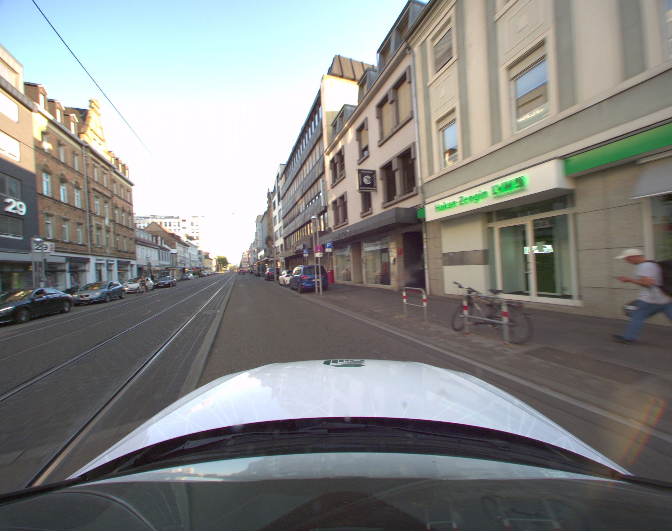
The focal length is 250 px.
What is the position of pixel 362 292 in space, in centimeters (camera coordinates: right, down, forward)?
(117, 146, 1324)

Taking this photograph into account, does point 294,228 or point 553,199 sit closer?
point 553,199

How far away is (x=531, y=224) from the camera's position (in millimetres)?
8763

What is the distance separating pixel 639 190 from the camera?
15.4 ft

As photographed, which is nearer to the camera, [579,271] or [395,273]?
[579,271]

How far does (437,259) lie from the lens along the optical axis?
409 inches

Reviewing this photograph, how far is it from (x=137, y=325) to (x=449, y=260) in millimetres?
10913

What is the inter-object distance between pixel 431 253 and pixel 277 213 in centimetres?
4205

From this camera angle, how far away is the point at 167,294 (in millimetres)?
18531

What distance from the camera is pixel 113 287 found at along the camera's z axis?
1775 centimetres

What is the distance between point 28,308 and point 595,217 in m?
19.7

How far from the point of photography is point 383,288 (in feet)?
45.1

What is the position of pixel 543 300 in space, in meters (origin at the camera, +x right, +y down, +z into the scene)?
(5.74, 1.03, 7.12)

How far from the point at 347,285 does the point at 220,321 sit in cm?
1053

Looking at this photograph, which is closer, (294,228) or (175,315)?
(175,315)

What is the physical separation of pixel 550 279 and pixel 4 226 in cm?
3278

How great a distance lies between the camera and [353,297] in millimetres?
11837

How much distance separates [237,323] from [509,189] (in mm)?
8384

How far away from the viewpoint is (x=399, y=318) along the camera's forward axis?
6885mm

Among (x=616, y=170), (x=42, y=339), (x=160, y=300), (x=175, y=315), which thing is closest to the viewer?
(x=616, y=170)

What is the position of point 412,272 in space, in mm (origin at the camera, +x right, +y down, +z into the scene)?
(3851, 473, 13415)

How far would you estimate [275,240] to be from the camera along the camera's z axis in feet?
178

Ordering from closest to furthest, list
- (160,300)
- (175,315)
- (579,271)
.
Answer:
1. (579,271)
2. (175,315)
3. (160,300)
